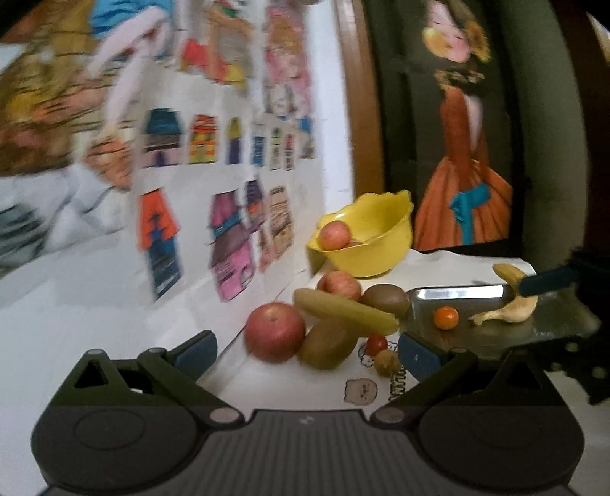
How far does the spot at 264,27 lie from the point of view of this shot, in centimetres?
31.2 cm

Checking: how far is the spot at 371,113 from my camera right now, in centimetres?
60.6 cm

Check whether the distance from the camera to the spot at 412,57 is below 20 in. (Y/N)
N

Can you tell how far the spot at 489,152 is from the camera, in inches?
36.4 in

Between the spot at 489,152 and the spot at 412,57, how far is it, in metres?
0.502 m

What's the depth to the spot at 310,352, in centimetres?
27.7 cm

